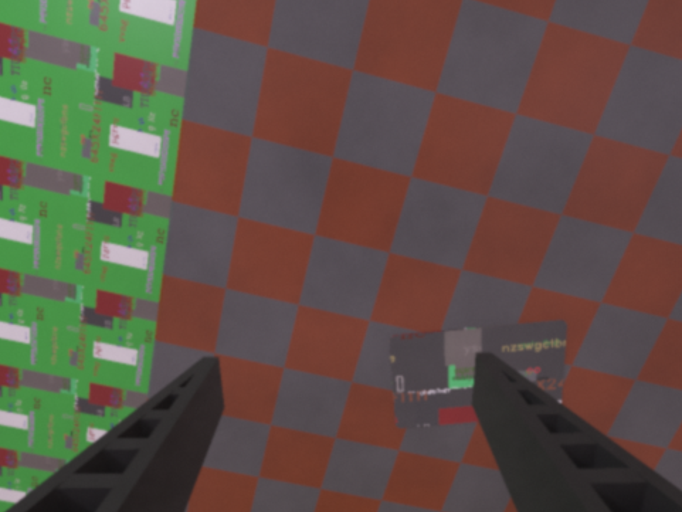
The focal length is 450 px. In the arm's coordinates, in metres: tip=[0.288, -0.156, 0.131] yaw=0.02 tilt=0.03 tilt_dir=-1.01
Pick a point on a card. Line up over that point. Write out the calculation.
Card: at (448, 368)
Spot straight below the gripper: (342, 276)
Error right in the picture: about 0.052 m
Error up in the picture: about -0.049 m
Picture right, in the arm's axes = (cos(yaw), sin(yaw)) = (cos(0.02), sin(0.02)) = (1.000, 0.020)
Picture up, in the arm's axes = (-sin(yaw), cos(yaw)) = (-0.020, 1.000)
Move = error right * picture right + error up * picture up = 0.052 * (1.000, 0.020) + (-0.049) * (-0.020, 1.000) = (0.053, -0.048) m
Target = tip + move = (0.288, -0.156) + (0.053, -0.048) = (0.341, -0.204) m
Length of the move = sqrt(0.053^2 + (-0.048)^2) = 0.072 m
Already lined up (within 0.02 m)? 0.072 >= 0.02, so no
